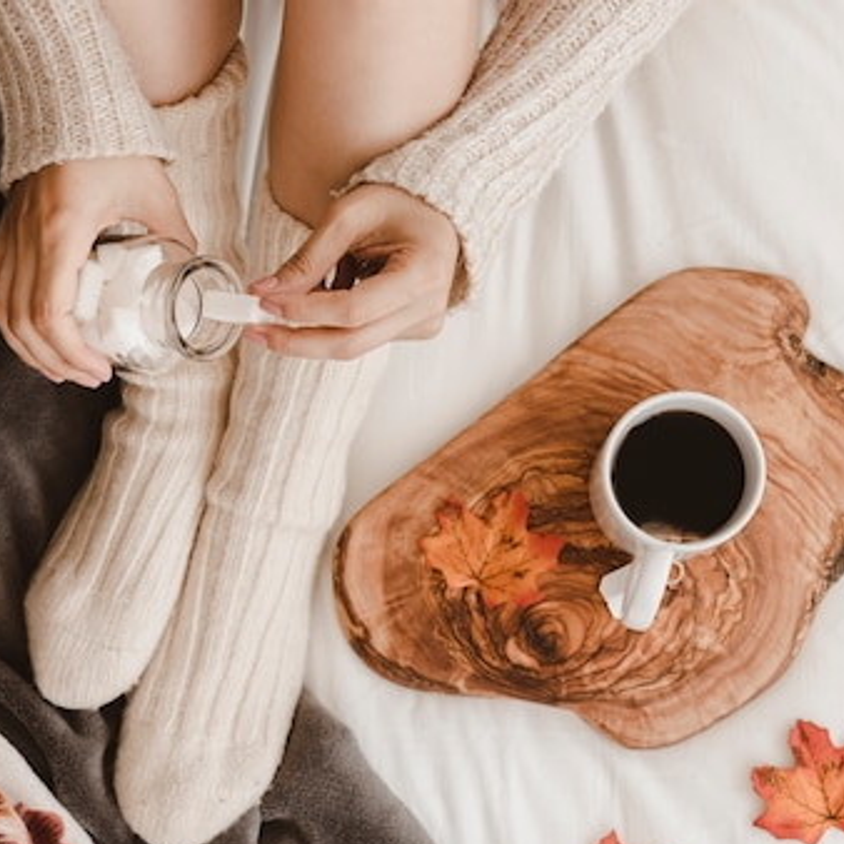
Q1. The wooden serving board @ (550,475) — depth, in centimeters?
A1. 109.7 cm

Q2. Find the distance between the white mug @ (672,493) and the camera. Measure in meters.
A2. 1.043 m

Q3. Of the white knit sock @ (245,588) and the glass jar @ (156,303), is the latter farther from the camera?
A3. no

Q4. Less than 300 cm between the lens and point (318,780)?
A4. yes

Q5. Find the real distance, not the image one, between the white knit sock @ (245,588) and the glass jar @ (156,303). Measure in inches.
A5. 8.5 in

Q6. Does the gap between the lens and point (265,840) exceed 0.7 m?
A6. yes

